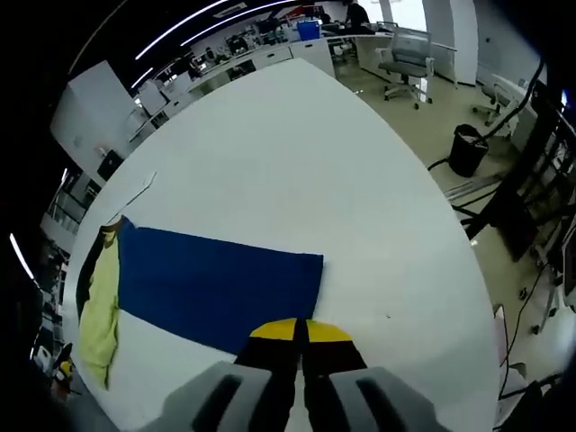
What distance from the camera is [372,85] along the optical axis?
5.880 feet

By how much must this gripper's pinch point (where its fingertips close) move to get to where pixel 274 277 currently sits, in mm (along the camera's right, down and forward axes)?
(-30, -21, 11)

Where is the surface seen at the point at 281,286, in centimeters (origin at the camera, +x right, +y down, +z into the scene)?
(-1.2, 4.0, 13.2)

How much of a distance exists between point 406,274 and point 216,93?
32.50 inches

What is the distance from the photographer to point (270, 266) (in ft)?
0.480

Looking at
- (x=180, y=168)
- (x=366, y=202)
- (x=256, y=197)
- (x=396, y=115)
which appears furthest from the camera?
(x=396, y=115)

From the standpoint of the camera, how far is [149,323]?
154mm

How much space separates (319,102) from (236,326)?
1.068ft

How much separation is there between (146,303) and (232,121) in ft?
1.128

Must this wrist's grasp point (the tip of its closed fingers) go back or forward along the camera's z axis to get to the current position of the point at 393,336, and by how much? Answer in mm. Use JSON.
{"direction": "back", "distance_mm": 29}

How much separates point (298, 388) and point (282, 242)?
0.114 metres

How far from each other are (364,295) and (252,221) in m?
0.117

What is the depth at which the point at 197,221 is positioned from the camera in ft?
0.660

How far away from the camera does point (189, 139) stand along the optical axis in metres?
0.352

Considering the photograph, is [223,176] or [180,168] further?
[180,168]

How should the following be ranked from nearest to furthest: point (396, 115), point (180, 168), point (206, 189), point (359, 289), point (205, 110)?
point (359, 289) < point (206, 189) < point (180, 168) < point (205, 110) < point (396, 115)

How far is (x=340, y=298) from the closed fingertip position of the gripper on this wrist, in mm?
21

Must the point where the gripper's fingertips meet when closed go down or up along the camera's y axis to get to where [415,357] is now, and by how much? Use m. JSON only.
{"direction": "down", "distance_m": 0.027}

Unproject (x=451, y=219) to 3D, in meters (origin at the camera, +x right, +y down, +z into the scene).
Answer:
(0.126, -0.010, 0.120)

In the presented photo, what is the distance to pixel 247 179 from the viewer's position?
0.207 meters

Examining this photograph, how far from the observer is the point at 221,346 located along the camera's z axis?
0.407ft

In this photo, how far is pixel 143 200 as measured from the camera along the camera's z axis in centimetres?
29.7

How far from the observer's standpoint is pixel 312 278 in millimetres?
132

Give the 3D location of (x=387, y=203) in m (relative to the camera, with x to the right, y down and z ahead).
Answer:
(0.073, -0.023, 0.144)

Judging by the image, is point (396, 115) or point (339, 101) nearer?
point (339, 101)

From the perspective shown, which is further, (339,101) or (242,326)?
(339,101)

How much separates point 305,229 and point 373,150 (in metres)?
0.113
